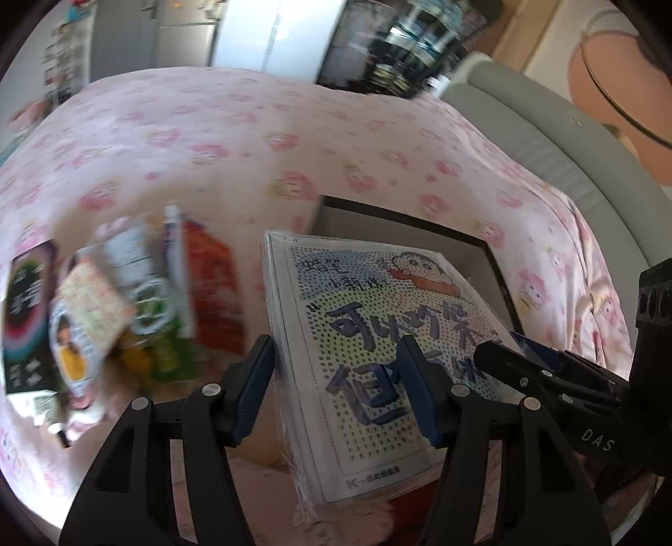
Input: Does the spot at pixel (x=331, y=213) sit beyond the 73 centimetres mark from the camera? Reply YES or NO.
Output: NO.
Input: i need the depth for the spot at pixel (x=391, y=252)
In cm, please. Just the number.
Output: 17.6
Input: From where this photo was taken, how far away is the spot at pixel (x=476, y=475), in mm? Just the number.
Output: 42
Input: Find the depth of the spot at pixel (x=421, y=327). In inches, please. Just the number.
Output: 5.7
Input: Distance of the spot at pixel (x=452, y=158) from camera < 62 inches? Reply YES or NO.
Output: YES.
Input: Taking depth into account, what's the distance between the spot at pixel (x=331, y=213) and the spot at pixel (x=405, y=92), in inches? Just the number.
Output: 76.6
